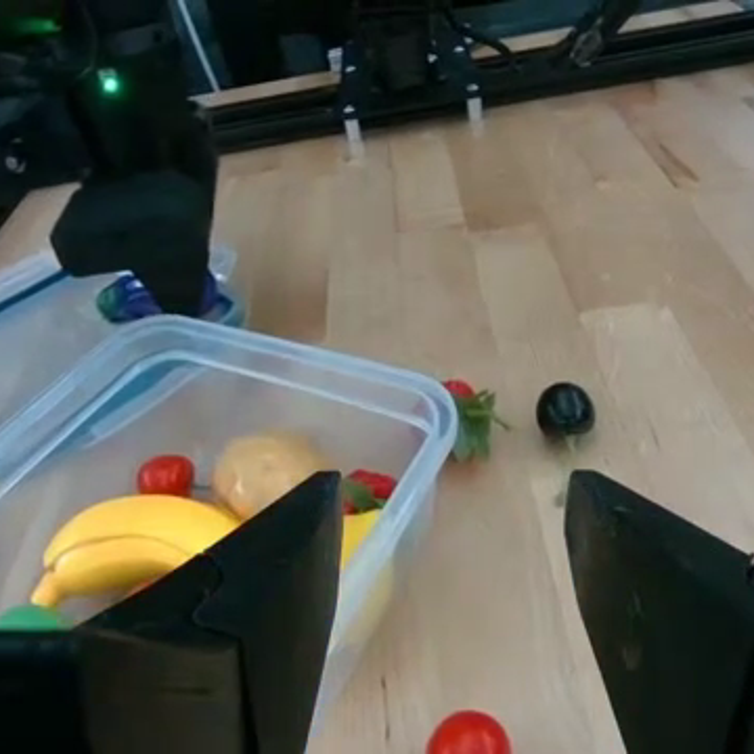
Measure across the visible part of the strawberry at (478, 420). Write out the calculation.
Real span ≈ 3.1 cm
Edge pixels: (475, 389), (483, 458)
Apparent span = sqrt((483 - 475)^2 + (458 - 389)^2) = 69 px
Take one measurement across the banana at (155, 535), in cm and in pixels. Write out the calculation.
Real span ≈ 7.7 cm
Edge pixels: (44, 562), (231, 517)
Apparent span = sqrt((231 - 44)^2 + (562 - 517)^2) = 192 px
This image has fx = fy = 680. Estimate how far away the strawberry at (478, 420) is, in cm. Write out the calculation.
Distance = focal length * real span / apparent span = 680 * 3.1 / 69 = 30.6 cm
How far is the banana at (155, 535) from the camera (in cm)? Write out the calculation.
Distance = focal length * real span / apparent span = 680 * 7.7 / 192 = 27.3 cm
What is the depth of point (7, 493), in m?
0.33
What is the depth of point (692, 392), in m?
0.31
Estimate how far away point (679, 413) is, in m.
0.31
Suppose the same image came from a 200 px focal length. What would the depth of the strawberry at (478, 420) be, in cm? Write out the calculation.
Distance = focal length * real span / apparent span = 200 * 3.1 / 69 = 9.0 cm
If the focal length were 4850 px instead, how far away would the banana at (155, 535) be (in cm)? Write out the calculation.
Distance = focal length * real span / apparent span = 4850 * 7.7 / 192 = 194.5 cm
